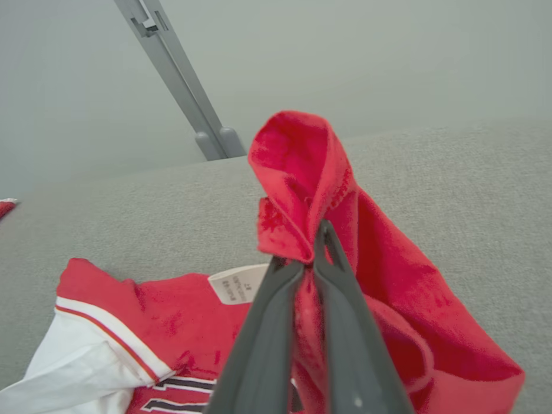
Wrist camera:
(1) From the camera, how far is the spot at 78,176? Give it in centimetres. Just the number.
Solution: 90.8
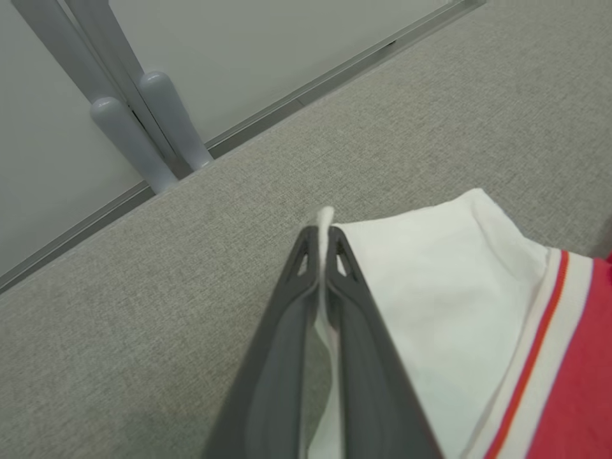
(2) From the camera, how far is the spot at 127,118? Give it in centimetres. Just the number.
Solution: 41.0
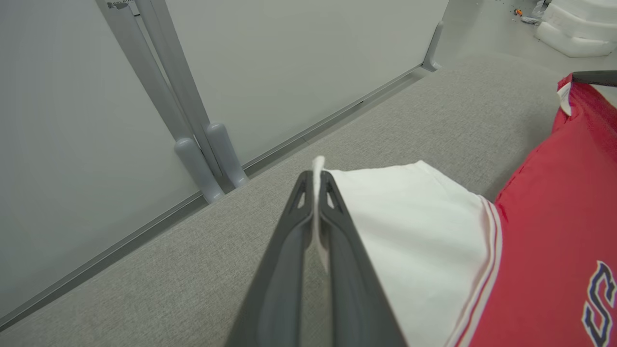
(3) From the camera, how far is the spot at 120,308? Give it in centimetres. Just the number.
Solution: 17.2
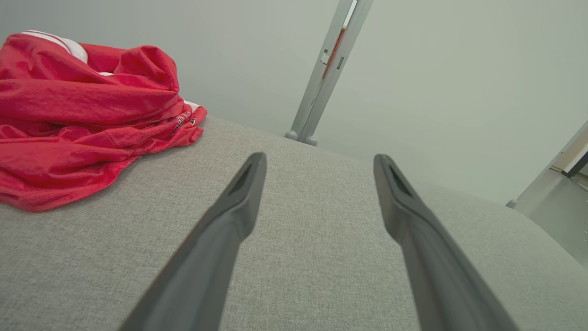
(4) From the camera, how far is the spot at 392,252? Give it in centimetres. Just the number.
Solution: 31.4
